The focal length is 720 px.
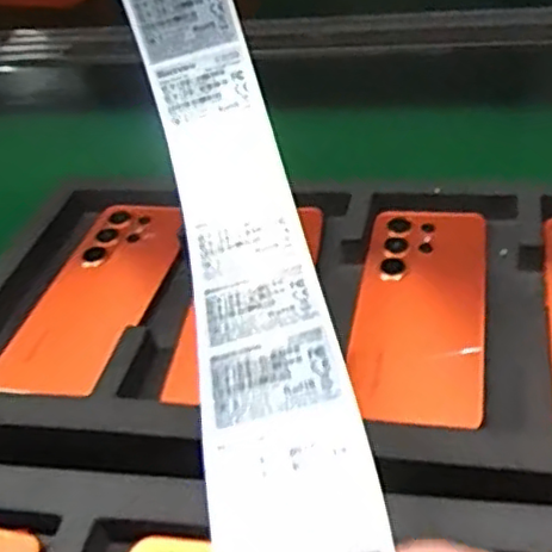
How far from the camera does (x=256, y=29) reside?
88.5 centimetres

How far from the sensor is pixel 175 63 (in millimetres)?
311

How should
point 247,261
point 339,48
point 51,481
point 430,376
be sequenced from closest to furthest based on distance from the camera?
point 247,261 → point 51,481 → point 430,376 → point 339,48

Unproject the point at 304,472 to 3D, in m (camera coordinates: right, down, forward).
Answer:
(0.009, 0.052, 0.205)

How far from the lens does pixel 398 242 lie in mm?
479

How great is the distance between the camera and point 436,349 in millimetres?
413

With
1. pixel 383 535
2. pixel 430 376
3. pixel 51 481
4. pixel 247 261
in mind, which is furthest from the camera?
pixel 430 376

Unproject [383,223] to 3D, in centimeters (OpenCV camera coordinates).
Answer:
(7.5, -3.6, 49.1)

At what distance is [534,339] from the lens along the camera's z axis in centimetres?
40.6

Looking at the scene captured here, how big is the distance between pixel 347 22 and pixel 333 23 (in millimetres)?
18

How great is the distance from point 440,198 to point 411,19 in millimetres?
459

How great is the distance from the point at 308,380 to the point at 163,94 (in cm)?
15.3

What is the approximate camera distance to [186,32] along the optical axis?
30.7cm

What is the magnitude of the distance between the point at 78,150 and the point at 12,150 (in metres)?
0.100

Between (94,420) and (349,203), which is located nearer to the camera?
(94,420)

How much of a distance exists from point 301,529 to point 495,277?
28.8cm

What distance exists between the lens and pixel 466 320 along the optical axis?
0.424m

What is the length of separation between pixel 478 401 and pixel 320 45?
557mm

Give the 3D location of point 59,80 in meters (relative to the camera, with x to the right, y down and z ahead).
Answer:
(-0.320, -0.292, 1.076)

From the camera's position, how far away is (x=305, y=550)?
197 millimetres

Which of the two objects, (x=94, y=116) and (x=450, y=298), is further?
(x=94, y=116)

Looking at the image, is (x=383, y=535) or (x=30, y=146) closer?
(x=383, y=535)

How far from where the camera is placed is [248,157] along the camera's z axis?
0.986ft
